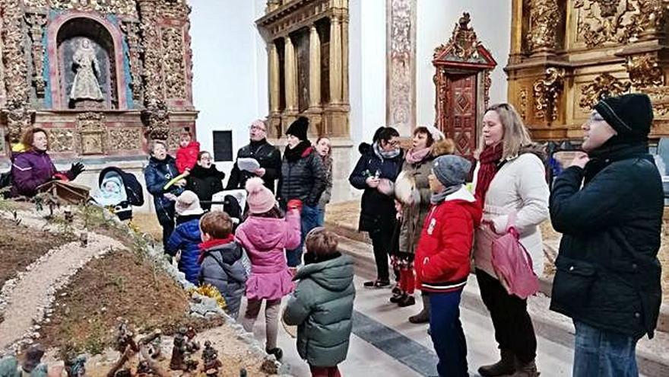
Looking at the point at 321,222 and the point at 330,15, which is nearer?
the point at 321,222

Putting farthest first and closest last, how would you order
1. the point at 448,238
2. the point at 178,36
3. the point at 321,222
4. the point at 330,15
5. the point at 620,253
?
1. the point at 178,36
2. the point at 330,15
3. the point at 321,222
4. the point at 448,238
5. the point at 620,253

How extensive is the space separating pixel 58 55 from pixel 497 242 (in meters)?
10.0

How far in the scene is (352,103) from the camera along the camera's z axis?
29.8 ft

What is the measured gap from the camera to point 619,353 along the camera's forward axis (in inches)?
76.7

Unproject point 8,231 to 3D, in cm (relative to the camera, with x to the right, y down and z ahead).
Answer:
(-244, 32, 385)

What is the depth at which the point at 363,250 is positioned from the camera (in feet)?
19.7

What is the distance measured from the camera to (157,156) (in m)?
5.39

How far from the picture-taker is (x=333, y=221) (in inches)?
291

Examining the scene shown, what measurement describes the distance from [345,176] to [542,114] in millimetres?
3764

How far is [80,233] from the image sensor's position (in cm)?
400

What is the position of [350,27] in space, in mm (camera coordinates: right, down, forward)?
(273, -2825, 8984)

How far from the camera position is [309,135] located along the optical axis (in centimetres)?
1010

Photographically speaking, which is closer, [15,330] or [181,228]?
[15,330]

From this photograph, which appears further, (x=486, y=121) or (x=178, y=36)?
(x=178, y=36)

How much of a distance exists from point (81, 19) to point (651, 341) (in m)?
10.5

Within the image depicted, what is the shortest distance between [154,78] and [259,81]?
260 centimetres

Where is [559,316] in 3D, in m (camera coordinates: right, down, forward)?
(1.65, 0.94, 3.76)

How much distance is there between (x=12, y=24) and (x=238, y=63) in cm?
455

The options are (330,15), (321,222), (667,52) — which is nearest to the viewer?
(321,222)

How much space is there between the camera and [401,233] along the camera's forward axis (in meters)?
3.81

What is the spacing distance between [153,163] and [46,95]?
19.2ft

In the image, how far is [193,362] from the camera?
2277 mm
